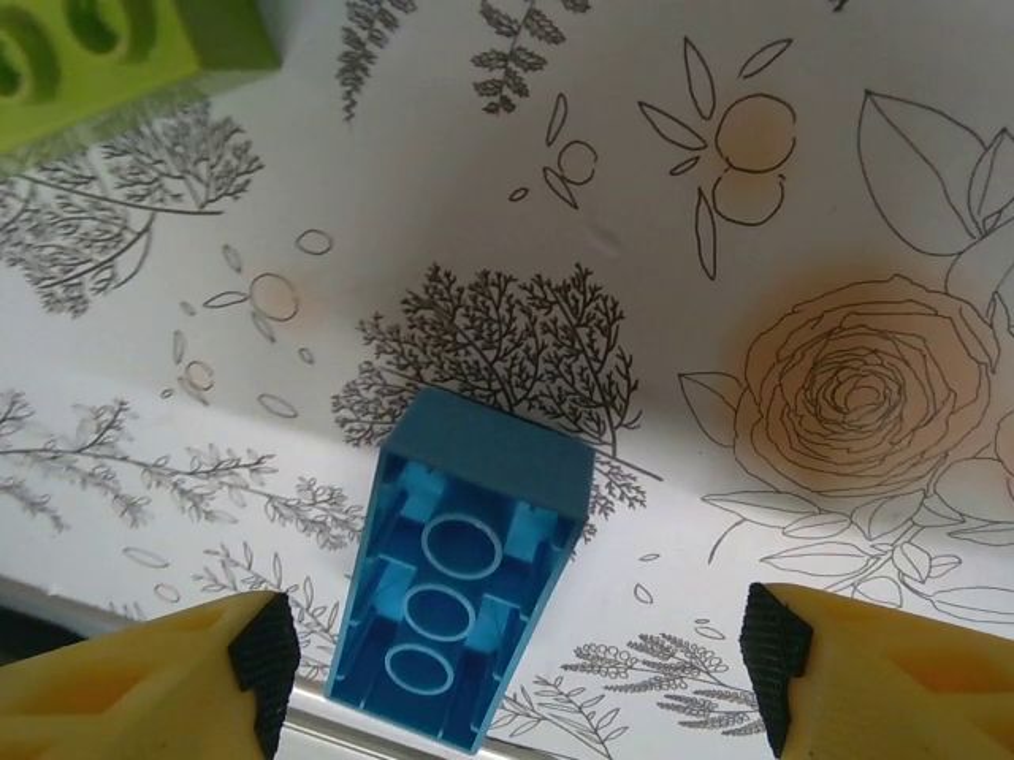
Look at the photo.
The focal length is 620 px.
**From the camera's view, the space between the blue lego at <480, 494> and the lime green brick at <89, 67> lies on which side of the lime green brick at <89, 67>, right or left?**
Right.

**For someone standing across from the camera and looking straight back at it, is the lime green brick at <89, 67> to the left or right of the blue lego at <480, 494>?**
Right.

